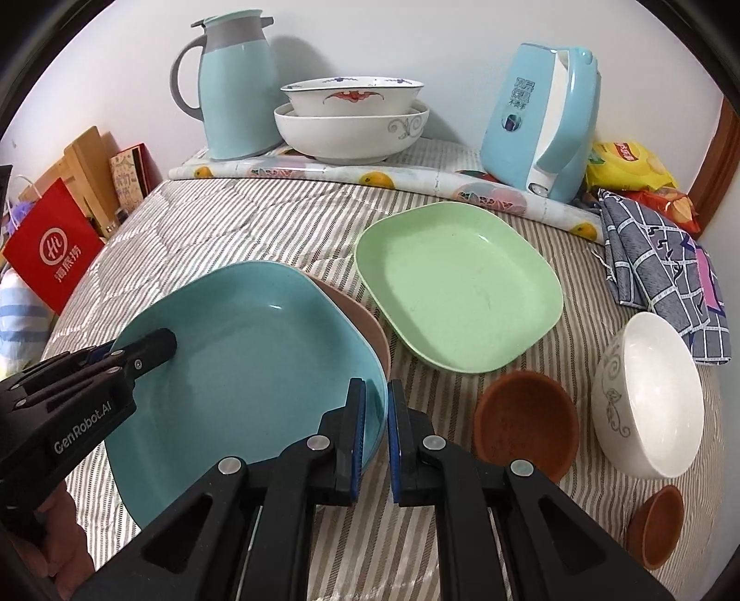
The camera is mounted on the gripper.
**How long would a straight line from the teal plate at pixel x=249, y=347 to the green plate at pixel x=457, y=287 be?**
158 millimeters

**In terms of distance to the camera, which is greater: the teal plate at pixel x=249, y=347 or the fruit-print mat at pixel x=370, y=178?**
the fruit-print mat

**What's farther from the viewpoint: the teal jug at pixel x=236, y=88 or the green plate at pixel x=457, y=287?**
the teal jug

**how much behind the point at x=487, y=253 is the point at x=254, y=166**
61 millimeters

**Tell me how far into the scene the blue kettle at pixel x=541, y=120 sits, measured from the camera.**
216 millimeters

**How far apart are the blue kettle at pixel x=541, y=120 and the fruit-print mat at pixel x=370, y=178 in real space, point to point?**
206 millimeters

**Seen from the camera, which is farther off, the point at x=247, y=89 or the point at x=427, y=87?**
the point at x=427, y=87

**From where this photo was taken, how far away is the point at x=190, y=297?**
148 millimeters

